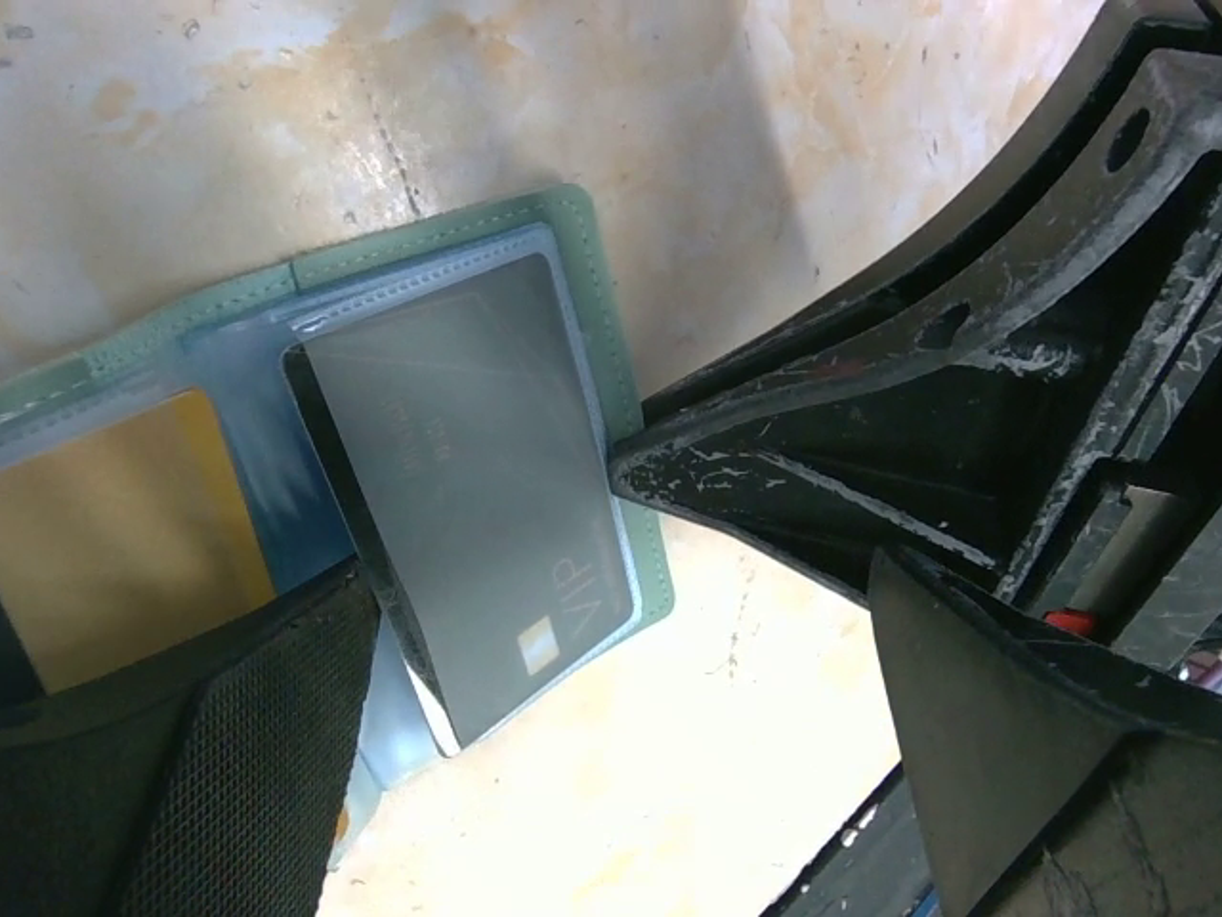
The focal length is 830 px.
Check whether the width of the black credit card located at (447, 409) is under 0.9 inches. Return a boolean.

false

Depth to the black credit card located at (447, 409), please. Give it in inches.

5.8

